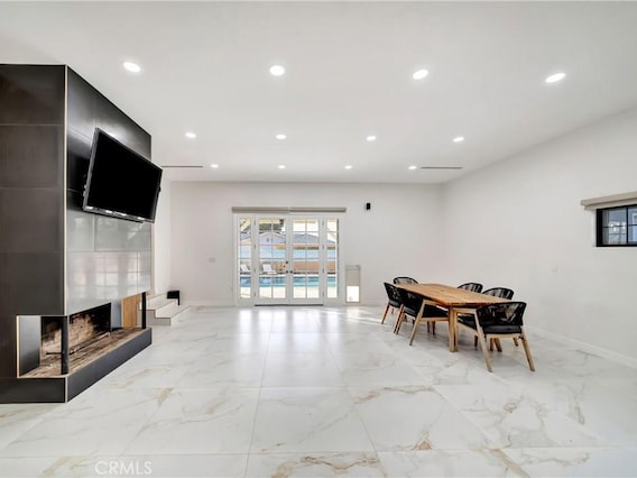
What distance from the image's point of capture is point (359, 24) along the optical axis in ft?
6.84

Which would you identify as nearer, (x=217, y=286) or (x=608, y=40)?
(x=608, y=40)

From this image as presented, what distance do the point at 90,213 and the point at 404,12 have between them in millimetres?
3261

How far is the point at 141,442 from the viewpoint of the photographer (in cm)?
200

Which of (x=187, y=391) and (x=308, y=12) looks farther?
(x=187, y=391)

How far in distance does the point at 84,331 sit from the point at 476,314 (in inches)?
191

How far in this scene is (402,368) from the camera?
340 centimetres

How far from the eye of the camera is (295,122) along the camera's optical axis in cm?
367

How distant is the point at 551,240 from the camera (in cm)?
457

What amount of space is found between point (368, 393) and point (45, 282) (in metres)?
3.14

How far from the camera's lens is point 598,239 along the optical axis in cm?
402

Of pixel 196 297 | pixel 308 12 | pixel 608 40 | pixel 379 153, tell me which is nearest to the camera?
pixel 308 12

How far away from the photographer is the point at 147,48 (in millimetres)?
2253

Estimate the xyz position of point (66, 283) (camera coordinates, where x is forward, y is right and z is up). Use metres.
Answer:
(2.44, -2.27, -0.40)

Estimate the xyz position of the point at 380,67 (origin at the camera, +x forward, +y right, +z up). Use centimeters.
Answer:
(259, 55, 153)

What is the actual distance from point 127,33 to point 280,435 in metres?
3.25

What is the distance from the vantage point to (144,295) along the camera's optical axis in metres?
4.10

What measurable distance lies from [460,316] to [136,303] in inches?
205

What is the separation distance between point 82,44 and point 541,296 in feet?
21.3

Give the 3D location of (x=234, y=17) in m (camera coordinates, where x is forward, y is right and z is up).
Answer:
(1.98, -0.60, 1.56)

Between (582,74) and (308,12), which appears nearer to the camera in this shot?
(308,12)

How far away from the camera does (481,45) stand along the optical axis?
7.70ft

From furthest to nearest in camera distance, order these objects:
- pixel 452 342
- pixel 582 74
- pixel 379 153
pixel 379 153 → pixel 452 342 → pixel 582 74
